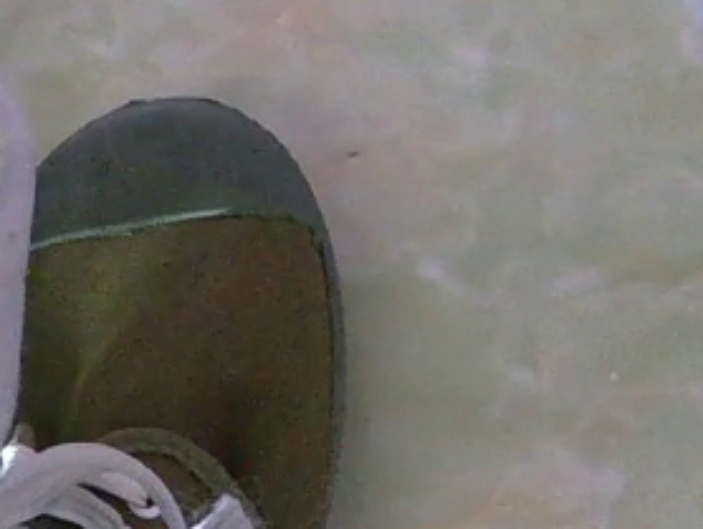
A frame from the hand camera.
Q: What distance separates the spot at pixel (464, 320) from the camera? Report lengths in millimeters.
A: 255 mm
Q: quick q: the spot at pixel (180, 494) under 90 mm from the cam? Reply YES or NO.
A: NO
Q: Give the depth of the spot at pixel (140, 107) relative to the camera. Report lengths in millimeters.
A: 247 mm
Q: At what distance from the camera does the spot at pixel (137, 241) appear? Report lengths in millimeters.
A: 230 mm
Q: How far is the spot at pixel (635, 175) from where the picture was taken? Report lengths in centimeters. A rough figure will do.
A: 26 cm
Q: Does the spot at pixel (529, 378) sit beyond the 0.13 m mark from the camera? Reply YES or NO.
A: YES
